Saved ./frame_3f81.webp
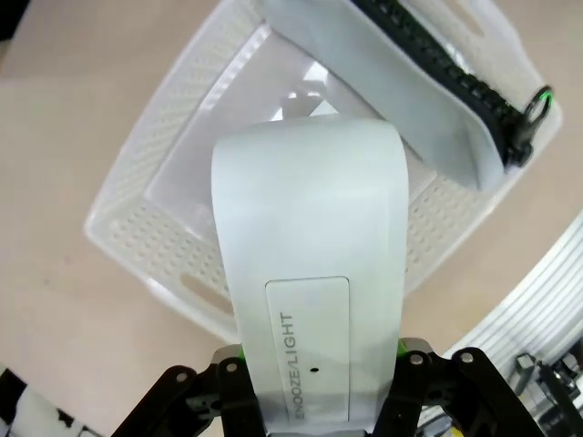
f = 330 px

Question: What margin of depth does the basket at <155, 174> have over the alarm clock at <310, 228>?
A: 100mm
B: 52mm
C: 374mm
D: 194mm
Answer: D: 194mm

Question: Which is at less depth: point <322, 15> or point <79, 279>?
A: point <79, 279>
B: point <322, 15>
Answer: B: point <322, 15>

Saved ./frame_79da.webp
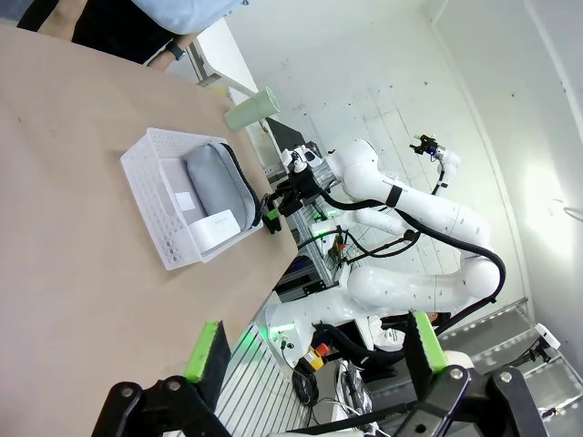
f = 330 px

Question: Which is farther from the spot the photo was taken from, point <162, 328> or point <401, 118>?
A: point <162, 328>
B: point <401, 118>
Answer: B: point <401, 118>

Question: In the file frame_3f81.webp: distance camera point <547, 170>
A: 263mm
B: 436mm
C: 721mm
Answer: A: 263mm

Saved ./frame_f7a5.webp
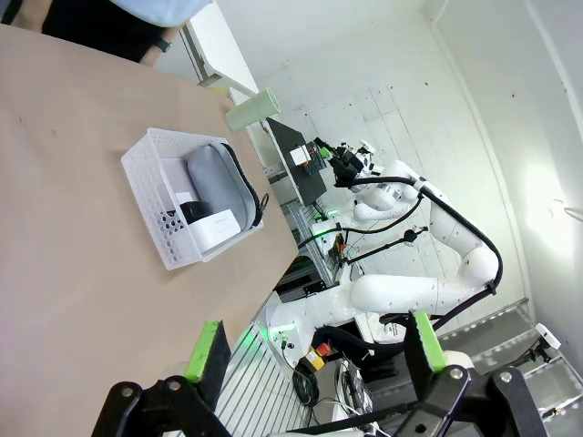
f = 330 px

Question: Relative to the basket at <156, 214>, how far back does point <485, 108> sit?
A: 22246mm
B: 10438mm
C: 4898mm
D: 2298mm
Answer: D: 2298mm

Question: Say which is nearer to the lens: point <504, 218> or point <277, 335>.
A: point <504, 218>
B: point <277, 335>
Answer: B: point <277, 335>

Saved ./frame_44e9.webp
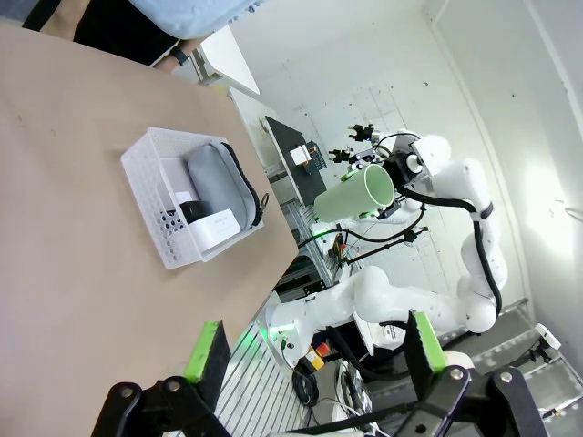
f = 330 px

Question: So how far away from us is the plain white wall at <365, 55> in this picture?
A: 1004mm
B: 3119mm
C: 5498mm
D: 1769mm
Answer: B: 3119mm

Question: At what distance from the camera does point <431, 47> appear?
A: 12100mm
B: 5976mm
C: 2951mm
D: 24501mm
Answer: C: 2951mm

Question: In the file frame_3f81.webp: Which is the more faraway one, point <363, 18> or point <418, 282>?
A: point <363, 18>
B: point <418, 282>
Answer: B: point <418, 282>

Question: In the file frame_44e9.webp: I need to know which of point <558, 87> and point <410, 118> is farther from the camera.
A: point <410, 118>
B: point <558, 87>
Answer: A: point <410, 118>

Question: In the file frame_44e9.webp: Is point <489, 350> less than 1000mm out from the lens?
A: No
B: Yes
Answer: A: No

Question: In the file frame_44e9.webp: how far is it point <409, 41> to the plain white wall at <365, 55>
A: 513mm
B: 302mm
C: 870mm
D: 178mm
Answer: A: 513mm

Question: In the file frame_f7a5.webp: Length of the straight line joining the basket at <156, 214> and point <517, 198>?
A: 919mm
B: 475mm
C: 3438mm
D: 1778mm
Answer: C: 3438mm

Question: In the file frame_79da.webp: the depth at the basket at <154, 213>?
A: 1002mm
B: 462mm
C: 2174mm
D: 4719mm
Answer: B: 462mm

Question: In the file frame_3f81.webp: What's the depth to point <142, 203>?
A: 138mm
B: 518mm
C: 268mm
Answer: C: 268mm

